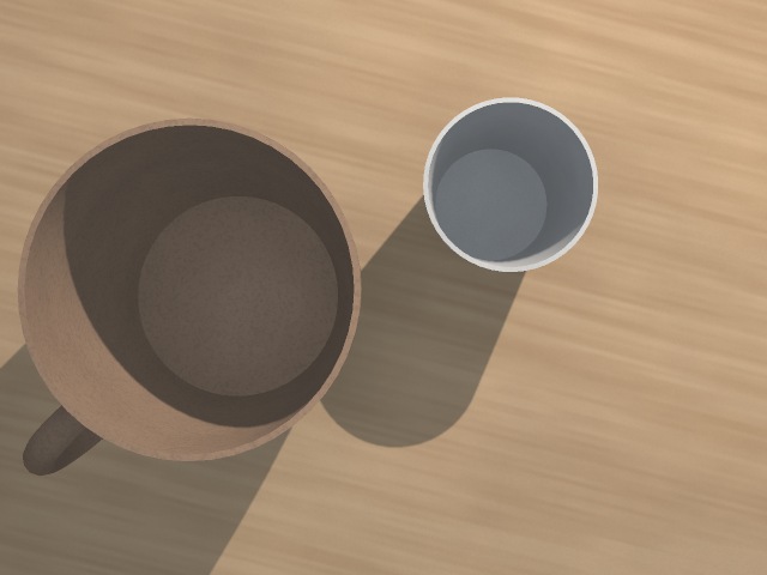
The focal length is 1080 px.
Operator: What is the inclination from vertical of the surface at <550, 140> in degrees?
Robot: 5°.
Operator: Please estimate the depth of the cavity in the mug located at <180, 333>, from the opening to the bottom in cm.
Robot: 10.3 centimetres.
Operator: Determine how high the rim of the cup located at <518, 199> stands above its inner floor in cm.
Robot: 6.2 centimetres.
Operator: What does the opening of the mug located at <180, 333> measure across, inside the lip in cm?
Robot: 9.2 centimetres.
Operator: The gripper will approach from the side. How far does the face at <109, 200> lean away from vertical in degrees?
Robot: 3°.
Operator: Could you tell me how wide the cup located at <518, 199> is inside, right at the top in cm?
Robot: 5.2 centimetres.
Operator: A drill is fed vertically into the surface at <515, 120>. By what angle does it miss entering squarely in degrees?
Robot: 85°.
